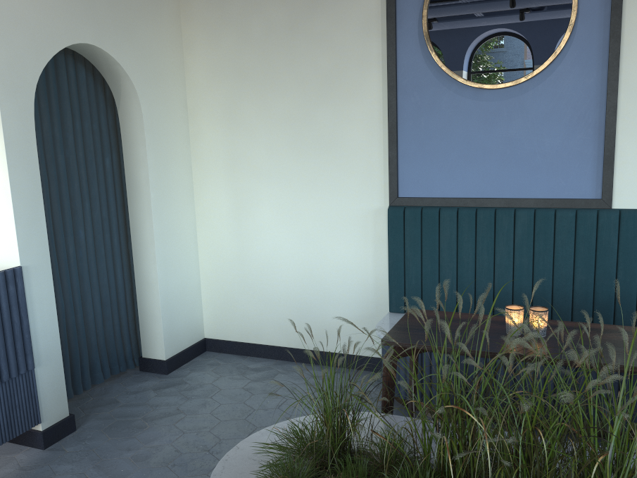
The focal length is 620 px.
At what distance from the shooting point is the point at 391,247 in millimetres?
4011

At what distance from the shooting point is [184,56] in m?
4.45

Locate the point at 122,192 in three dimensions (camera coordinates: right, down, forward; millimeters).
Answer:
(-1356, -321, 4311)

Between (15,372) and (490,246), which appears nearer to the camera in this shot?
(15,372)

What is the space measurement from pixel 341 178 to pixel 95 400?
2141 mm

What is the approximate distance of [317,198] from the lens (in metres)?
4.24

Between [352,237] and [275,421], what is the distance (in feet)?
4.30

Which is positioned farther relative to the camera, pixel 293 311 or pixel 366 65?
pixel 293 311

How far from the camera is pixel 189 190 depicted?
457cm

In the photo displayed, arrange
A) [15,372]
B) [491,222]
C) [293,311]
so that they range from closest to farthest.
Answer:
[15,372]
[491,222]
[293,311]

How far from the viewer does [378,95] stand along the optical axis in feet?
13.0

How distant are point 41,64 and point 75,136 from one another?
0.71 m

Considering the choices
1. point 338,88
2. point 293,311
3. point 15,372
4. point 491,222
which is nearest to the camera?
point 15,372

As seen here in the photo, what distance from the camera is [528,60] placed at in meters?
3.57

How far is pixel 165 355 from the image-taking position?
14.3 feet

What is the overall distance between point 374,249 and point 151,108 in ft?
5.74

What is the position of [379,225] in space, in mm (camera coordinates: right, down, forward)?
(397, -88, 4101)

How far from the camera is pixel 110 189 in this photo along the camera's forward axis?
4225 mm

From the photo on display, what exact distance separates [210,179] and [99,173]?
782 mm

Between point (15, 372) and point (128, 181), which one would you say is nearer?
point (15, 372)

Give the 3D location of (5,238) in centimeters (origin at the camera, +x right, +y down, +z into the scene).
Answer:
(-162, 0, 321)

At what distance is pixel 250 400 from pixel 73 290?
52.4 inches

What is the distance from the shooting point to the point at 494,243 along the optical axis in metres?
3.77
